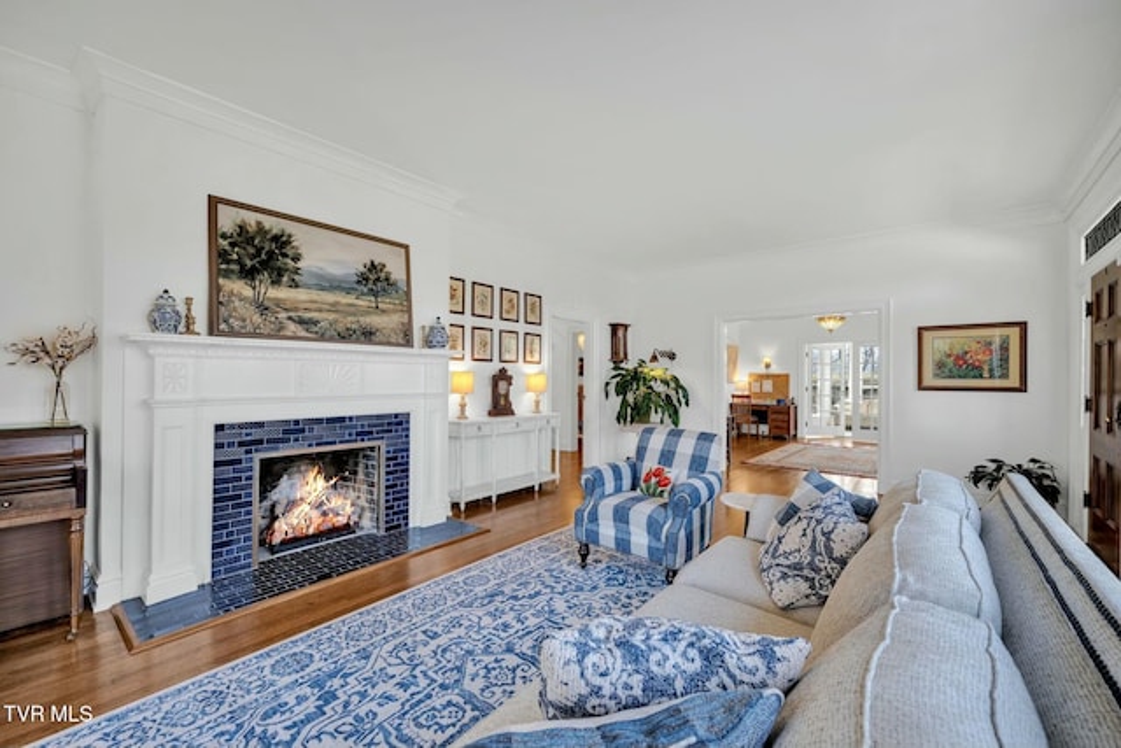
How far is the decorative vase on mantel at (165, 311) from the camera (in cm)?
274.0
